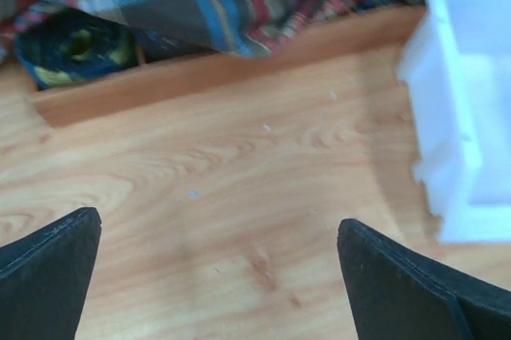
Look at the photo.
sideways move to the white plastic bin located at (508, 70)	right: 247 mm
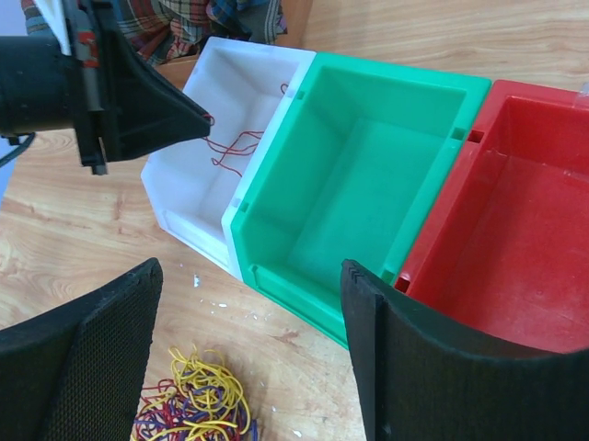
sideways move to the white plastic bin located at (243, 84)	left: 19 mm
